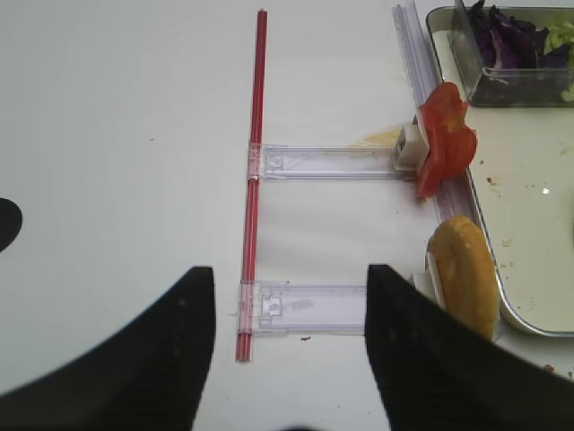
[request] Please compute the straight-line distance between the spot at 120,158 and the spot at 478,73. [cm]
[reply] 31.8 centimetres.
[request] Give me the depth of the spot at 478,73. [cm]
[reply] 38.5 centimetres.
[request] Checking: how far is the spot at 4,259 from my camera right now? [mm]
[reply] 331 millimetres.
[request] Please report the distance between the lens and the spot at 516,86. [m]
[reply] 0.386 metres.
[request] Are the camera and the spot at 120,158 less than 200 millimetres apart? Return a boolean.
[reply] False
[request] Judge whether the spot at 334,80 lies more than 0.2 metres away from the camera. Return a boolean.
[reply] True
